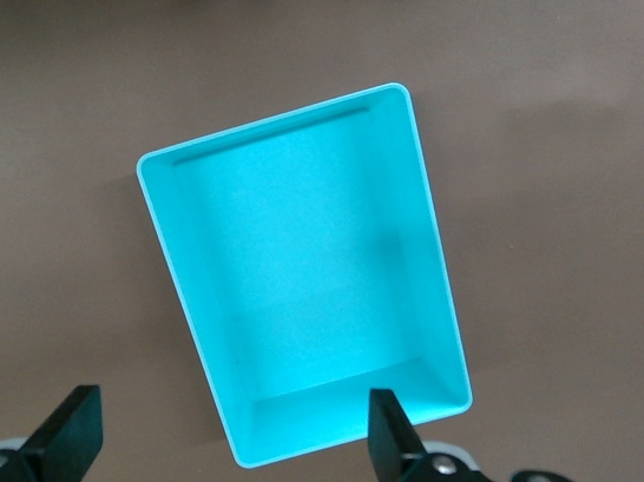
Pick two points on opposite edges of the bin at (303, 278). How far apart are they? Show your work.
True span ≈ 23.8 cm
Edges: (185, 316), (440, 244)
Span in the image = √((440 − 185)² + (316 − 244)²) = 265 px
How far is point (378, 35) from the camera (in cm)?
46.7
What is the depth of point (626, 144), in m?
0.493
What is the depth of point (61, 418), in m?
0.125
